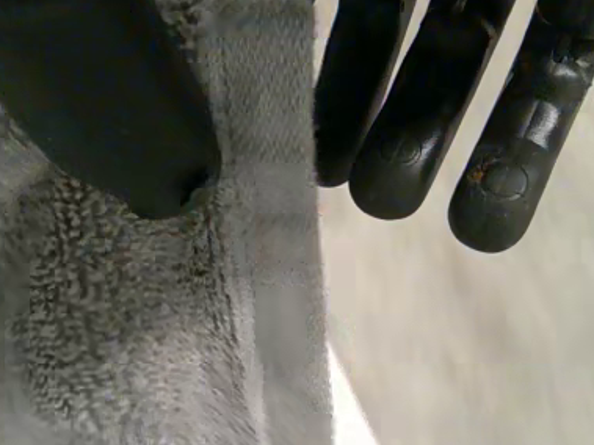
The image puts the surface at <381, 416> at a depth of 64.5 centimetres.
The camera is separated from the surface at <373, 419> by 64.4 centimetres.
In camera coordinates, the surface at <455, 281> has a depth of 60.9 centimetres.
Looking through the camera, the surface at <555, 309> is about 57.7 centimetres away.
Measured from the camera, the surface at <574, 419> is 57.7 centimetres away.
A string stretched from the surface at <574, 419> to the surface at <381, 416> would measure 18.7 centimetres.
